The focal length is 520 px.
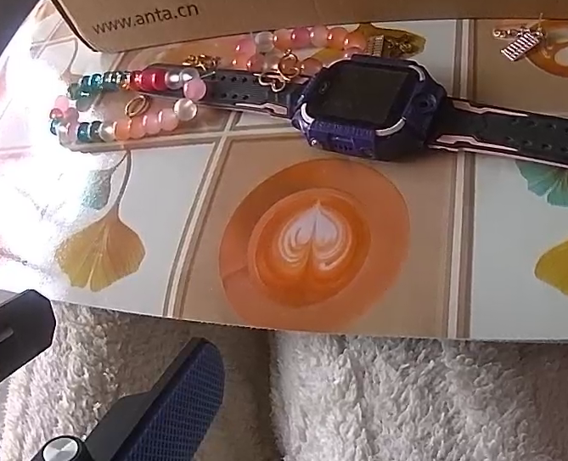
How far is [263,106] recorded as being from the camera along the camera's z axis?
0.211m

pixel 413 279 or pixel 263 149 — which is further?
pixel 263 149

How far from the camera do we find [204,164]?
216 mm

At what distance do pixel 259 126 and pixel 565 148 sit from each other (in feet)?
0.399

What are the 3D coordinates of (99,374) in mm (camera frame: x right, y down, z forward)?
(-83, 62, 213)

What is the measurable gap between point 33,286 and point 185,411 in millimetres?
152

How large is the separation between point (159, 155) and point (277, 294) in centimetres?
9.5

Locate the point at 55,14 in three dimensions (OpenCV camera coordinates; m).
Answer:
(-0.193, -0.162, 0.366)

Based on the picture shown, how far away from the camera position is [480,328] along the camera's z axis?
0.463 feet

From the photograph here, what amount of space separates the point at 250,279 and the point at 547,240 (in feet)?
0.324

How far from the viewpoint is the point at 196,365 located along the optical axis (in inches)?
4.30

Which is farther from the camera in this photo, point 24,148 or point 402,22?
point 24,148

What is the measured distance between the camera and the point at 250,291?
0.176 m

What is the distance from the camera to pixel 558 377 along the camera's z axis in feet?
0.484

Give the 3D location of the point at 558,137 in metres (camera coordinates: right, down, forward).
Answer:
(0.090, -0.031, 0.153)

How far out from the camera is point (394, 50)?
0.687 ft

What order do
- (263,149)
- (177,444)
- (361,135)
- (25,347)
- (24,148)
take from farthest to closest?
(24,148) > (263,149) > (361,135) > (25,347) > (177,444)

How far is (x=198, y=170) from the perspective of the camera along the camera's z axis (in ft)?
0.706

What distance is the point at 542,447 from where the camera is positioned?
5.51 inches

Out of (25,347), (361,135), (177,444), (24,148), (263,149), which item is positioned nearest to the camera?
(177,444)

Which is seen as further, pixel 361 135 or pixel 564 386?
pixel 361 135

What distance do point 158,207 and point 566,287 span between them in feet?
0.515
